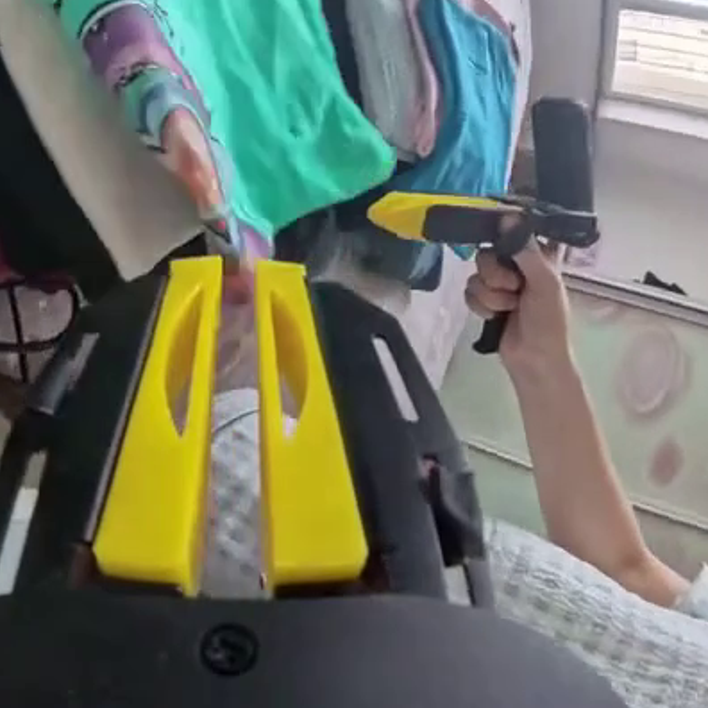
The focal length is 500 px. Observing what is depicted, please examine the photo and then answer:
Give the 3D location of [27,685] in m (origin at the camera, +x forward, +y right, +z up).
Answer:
(0.042, -0.033, -0.039)

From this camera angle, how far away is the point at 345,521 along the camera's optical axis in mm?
73

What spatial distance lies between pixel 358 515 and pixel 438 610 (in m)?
0.02

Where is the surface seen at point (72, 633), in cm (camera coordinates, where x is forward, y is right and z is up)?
(4.8, -3.0, -3.4)

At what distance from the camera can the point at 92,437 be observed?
0.243ft

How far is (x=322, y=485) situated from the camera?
77 millimetres

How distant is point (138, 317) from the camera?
9.5 cm

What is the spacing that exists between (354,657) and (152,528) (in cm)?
3.3

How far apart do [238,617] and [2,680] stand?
1.12 inches

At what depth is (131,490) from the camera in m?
0.07

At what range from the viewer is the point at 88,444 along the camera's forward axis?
0.07 meters

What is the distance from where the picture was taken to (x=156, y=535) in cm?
6.6

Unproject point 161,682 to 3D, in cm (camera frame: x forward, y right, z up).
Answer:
(4.7, -1.9, -3.7)

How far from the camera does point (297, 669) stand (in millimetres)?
51

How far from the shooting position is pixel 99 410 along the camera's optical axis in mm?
78
